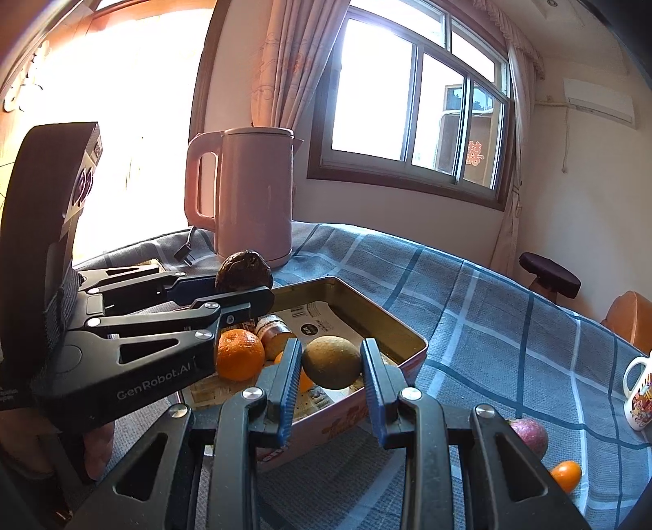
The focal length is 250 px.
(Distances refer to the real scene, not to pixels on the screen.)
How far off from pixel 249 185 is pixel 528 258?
6.599 feet

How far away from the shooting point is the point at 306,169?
3.520ft

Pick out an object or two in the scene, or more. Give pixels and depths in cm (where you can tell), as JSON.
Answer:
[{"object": "purple fruit", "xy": [528, 436]}, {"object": "small orange", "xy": [567, 475]}, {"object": "round yellow-green fruit", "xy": [332, 362], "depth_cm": 10.7}]

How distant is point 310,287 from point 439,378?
0.567 feet

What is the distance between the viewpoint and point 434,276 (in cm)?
36.0

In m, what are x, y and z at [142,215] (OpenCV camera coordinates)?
(-0.983, -0.346, 1.013)

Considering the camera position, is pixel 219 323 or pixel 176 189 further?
pixel 176 189

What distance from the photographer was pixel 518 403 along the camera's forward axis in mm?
185

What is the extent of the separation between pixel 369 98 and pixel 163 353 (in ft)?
4.798

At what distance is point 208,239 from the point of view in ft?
1.482

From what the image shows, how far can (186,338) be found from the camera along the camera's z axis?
0.084m

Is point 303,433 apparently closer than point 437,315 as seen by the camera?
Yes

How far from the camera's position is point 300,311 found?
0.294 m

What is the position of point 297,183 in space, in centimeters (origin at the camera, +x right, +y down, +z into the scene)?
(-14.4, -44.8, 108.9)

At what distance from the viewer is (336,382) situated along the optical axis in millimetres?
107

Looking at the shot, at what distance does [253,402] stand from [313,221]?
46.76 inches

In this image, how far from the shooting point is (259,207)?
0.368m
